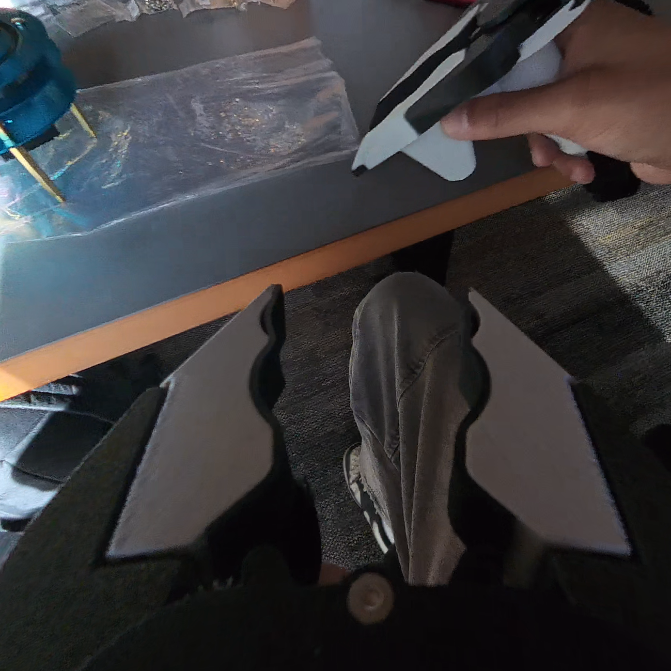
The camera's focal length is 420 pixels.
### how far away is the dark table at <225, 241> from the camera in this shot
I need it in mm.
roughly 269 millimeters

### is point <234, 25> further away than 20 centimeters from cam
yes

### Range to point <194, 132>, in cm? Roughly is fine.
roughly 33 centimeters

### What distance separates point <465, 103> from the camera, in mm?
roughly 213 millimeters

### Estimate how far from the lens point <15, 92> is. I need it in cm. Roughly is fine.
roughly 25 centimeters

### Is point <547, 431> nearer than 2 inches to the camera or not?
no

